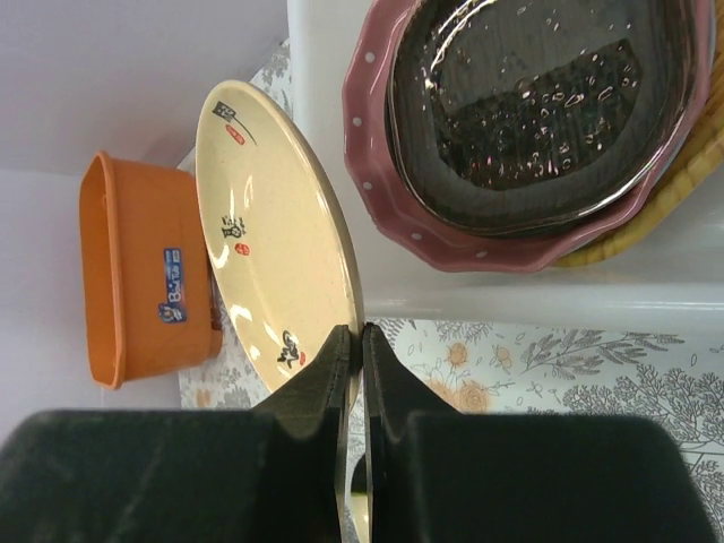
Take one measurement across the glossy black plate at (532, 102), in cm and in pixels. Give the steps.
Physical span ~ 14.1 cm
Edge pixels: (389, 118), (680, 118)
Apparent span = 680 - 389 = 291 px
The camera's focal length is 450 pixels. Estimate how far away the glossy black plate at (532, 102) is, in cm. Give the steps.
Depth = focal length * physical span / apparent span = 450 * 14.1 / 291 = 21.8 cm
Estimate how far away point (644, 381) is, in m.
0.28
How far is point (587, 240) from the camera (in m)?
0.21
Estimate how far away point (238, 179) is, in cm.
22.2
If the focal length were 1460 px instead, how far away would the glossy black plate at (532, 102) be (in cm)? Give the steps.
Depth = focal length * physical span / apparent span = 1460 * 14.1 / 291 = 70.7 cm
